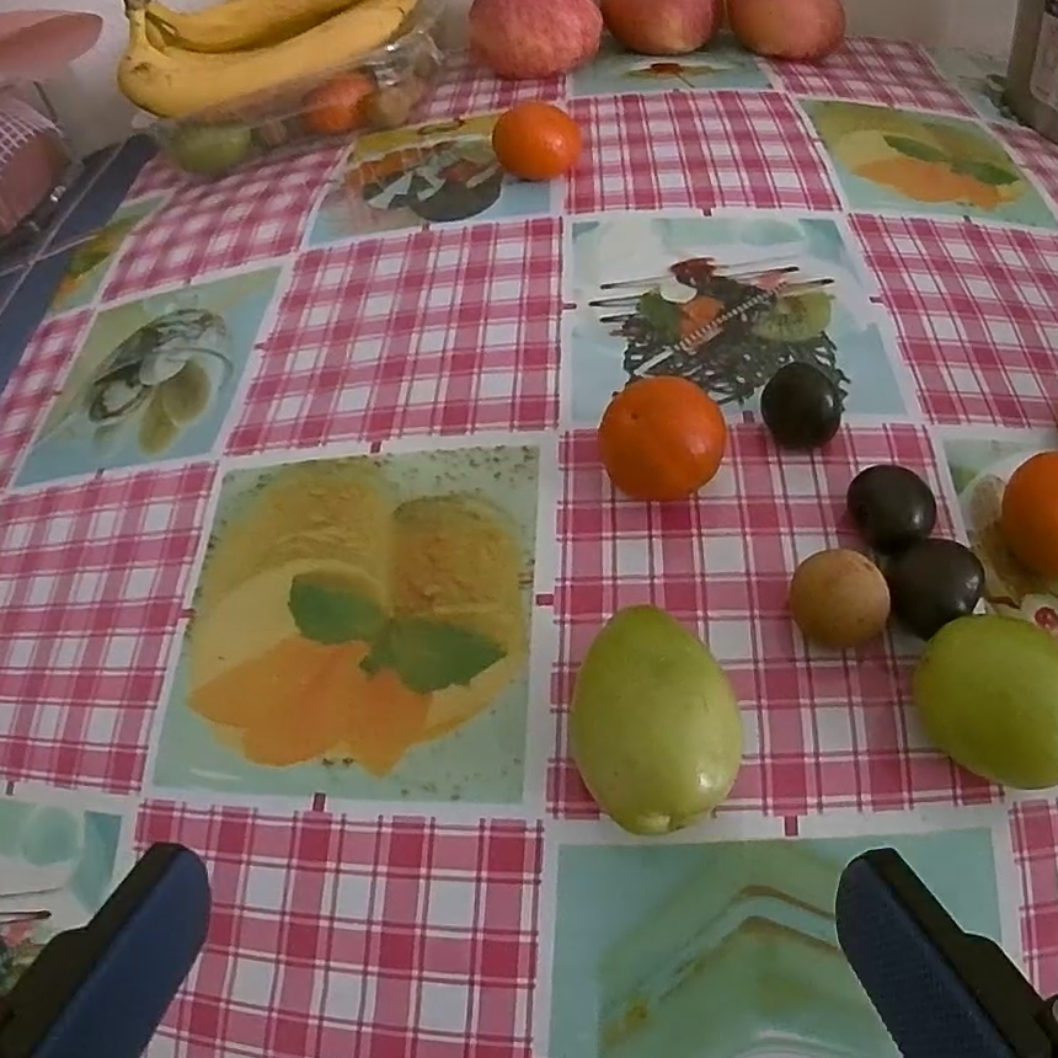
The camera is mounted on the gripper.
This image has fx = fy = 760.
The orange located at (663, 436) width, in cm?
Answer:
3.6
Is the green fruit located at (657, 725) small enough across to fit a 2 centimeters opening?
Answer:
No
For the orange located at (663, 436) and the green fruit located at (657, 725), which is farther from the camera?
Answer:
orange
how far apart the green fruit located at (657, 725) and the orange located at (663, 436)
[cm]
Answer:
8.4
